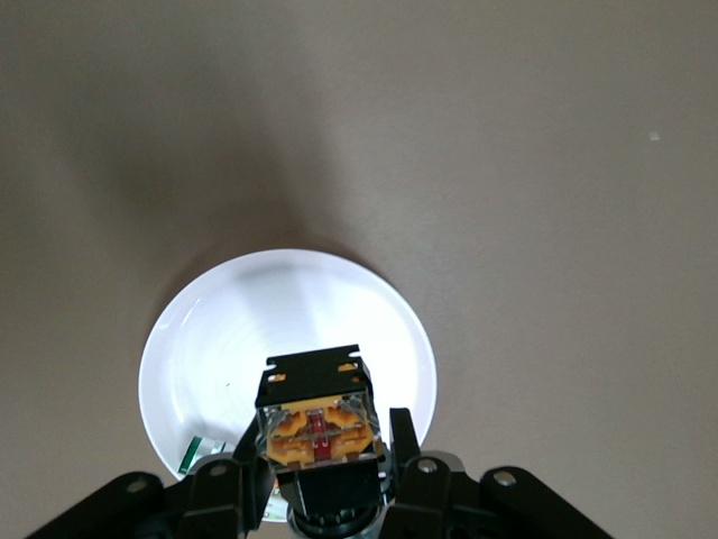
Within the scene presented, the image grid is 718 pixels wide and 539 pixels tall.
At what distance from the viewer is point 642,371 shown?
12.37 inches

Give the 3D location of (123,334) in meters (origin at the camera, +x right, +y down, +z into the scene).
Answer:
(-0.150, 0.040, 0.273)

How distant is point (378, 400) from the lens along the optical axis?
293mm

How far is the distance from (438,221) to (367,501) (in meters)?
0.186

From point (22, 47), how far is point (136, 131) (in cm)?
7.1

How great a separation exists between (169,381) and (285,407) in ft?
0.602

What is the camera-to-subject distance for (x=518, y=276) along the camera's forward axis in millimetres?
291

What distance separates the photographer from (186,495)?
0.361 feet

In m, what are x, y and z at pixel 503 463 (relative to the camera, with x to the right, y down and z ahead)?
(0.104, 0.141, 0.318)

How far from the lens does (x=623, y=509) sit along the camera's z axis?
33.6 centimetres

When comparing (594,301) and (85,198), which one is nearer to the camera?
(85,198)

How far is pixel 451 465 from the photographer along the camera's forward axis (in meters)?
0.121

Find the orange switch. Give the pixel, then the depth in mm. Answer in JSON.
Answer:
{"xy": [316, 420], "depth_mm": 125}

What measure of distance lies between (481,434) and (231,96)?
280 millimetres

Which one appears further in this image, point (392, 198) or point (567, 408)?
point (567, 408)

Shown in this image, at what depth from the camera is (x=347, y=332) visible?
0.927ft

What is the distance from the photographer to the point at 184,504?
0.106 m

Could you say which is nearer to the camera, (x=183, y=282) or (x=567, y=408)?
(x=183, y=282)
